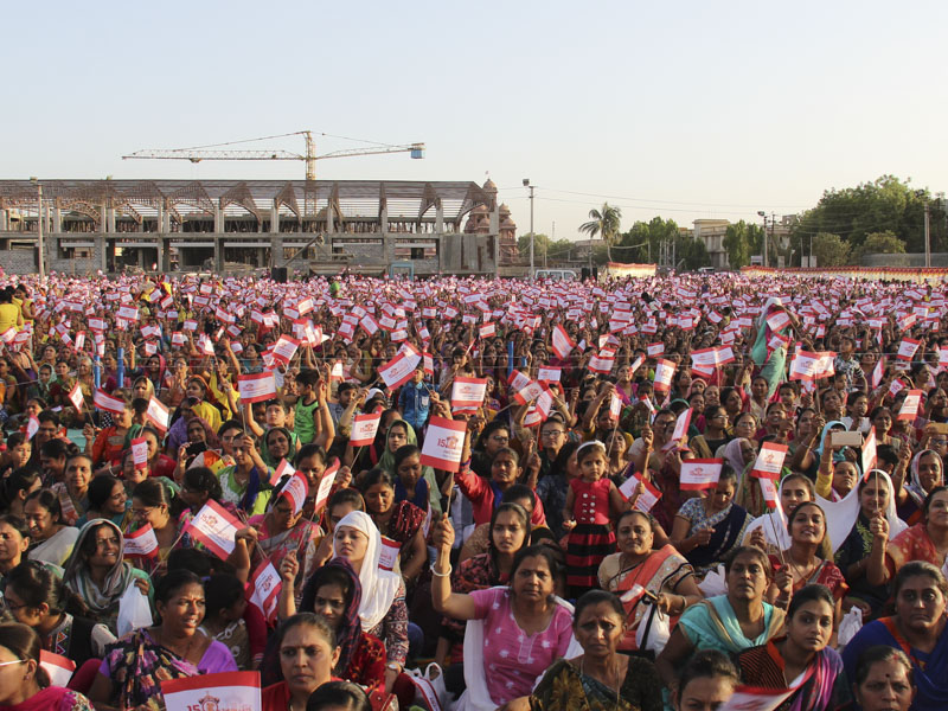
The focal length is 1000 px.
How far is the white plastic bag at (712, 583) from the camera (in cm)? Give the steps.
Endpoints: (717, 565), (717, 595)
True size ≈ 13.8 cm
Apparent size = 595 - 565 = 30 px
Distance from the camera = focal length × true size / apparent size = 1000 × 13.8 / 30 = 460.0 cm
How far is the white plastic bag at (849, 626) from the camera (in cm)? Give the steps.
Endpoints: (861, 610), (837, 640)
True size ≈ 17.5 cm
Apparent size = √((861 - 837)² + (640 - 610)²) = 38 px
Distance from the camera = focal length × true size / apparent size = 1000 × 17.5 / 38 = 460.5 cm
